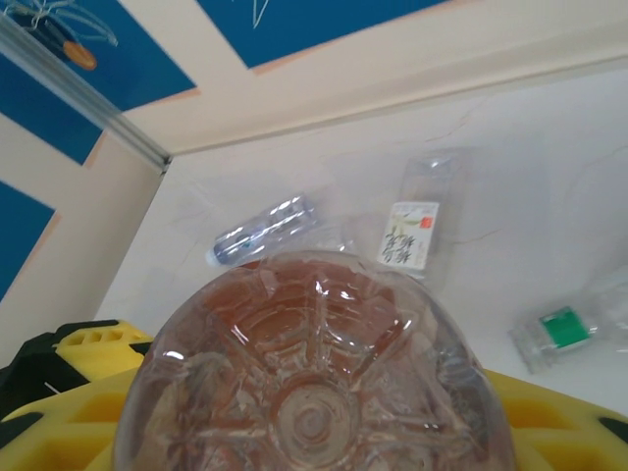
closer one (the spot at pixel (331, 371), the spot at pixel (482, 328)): The spot at pixel (331, 371).
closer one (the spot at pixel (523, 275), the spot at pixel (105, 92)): The spot at pixel (523, 275).
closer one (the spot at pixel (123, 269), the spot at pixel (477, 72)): The spot at pixel (477, 72).
